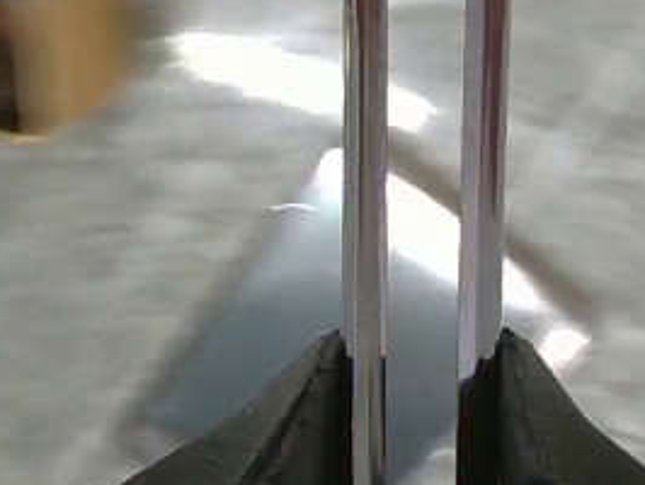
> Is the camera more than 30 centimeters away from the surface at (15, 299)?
Yep
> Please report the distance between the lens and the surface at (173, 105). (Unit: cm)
37.2 centimeters
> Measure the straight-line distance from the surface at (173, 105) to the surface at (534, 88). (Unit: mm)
138 millimeters
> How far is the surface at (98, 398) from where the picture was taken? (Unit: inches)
17.6 inches
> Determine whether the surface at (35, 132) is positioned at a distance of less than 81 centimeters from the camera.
Yep
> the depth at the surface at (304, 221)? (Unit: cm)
37.4 centimeters
